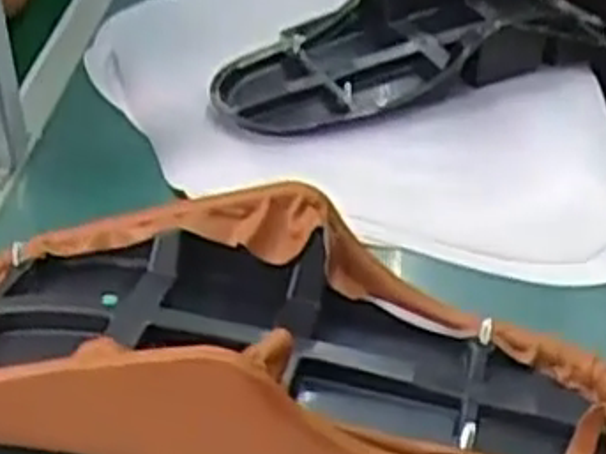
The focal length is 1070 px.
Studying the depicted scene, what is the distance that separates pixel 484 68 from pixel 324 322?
1.335ft

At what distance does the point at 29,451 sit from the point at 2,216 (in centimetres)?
34.0

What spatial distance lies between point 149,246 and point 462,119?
14.77 inches

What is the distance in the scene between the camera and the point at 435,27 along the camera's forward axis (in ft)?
3.567

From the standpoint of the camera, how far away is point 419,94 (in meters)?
0.998

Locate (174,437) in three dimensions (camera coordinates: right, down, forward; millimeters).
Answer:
(-70, 115, 593)

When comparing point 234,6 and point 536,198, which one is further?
point 234,6

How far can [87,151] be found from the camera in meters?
0.952

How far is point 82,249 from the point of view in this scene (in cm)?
74.0

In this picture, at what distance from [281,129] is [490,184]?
188 mm

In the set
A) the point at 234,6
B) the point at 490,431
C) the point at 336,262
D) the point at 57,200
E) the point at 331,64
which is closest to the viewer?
the point at 490,431

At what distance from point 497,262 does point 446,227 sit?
0.050 m

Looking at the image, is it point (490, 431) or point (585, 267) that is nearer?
point (490, 431)

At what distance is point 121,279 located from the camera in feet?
2.424

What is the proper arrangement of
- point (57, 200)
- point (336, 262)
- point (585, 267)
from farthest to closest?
1. point (57, 200)
2. point (585, 267)
3. point (336, 262)

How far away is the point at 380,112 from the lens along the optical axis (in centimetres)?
98.5

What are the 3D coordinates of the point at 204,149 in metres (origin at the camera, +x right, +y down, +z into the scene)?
(-0.090, -0.071, 0.983)

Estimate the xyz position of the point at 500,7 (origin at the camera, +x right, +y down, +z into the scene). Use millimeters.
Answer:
(211, -234, 1128)

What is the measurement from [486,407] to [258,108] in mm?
424

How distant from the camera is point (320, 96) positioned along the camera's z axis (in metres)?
0.978

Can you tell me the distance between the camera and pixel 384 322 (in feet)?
2.276

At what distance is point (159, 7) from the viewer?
1195mm

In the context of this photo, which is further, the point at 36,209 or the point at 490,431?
the point at 36,209
